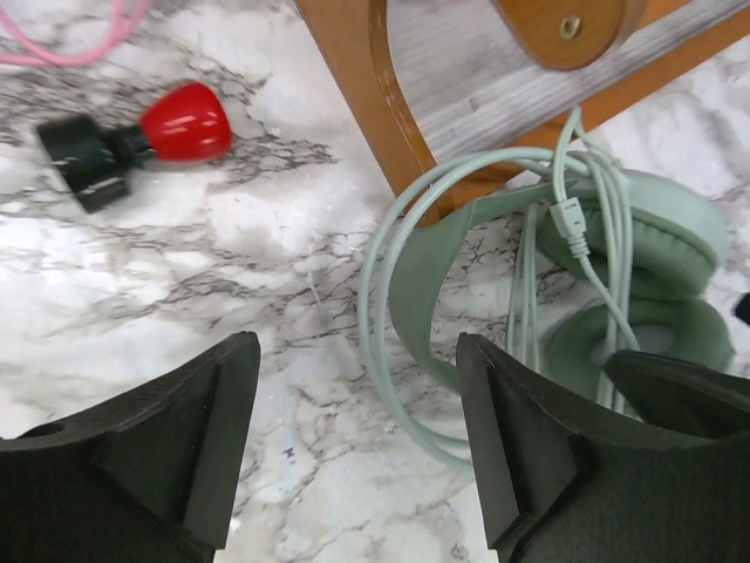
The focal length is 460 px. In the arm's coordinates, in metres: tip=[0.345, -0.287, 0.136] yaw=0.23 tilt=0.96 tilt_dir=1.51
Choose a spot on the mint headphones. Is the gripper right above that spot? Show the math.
Mint headphones: at (628, 231)
Where the gripper would land: (285, 326)
Gap right in the picture: about 0.153 m
Gap up in the picture: about 0.049 m
Picture right, in the arm's axes = (cos(yaw), sin(yaw)) = (cos(0.23), sin(0.23)) = (0.974, 0.228)
Picture up, in the arm's axes = (-sin(yaw), cos(yaw)) = (-0.228, 0.974)
Move = gap right * picture right + gap up * picture up = 0.153 * (0.974, 0.228) + 0.049 * (-0.228, 0.974) = (0.138, 0.083) m
New position = tip + move = (0.345, -0.287) + (0.138, 0.083) = (0.483, -0.204) m
Length of the move = sqrt(0.138^2 + 0.083^2) = 0.161 m
Lined up (within 0.02 m)? 0.161 >= 0.02, so no
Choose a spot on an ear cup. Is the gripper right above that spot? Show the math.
Ear cup: at (701, 343)
Where the gripper would land: (285, 326)
Gap right in the picture: about 0.218 m
Gap up in the picture: about -0.010 m
Picture right, in the arm's axes = (cos(yaw), sin(yaw)) = (cos(0.23), sin(0.23)) = (0.974, 0.228)
Picture up, in the arm's axes = (-sin(yaw), cos(yaw)) = (-0.228, 0.974)
Move = gap right * picture right + gap up * picture up = 0.218 * (0.974, 0.228) + (-0.010) * (-0.228, 0.974) = (0.215, 0.040) m
New position = tip + move = (0.345, -0.287) + (0.215, 0.040) = (0.560, -0.247) m
Length of the move = sqrt(0.215^2 + 0.040^2) = 0.219 m
Lined up (within 0.02 m)? 0.219 >= 0.02, so no
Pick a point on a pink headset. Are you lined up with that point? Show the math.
Pink headset: at (123, 22)
Where the gripper would land: (285, 326)
Gap right in the picture: about -0.083 m
Gap up in the picture: about 0.153 m
Picture right, in the arm's axes = (cos(yaw), sin(yaw)) = (cos(0.23), sin(0.23)) = (0.974, 0.228)
Picture up, in the arm's axes = (-sin(yaw), cos(yaw)) = (-0.228, 0.974)
Move = gap right * picture right + gap up * picture up = -0.083 * (0.974, 0.228) + 0.153 * (-0.228, 0.974) = (-0.116, 0.130) m
New position = tip + move = (0.345, -0.287) + (-0.116, 0.130) = (0.229, -0.157) m
Length of the move = sqrt((-0.116)^2 + 0.130^2) = 0.174 m
Lined up (within 0.02 m)? 0.174 >= 0.02, so no
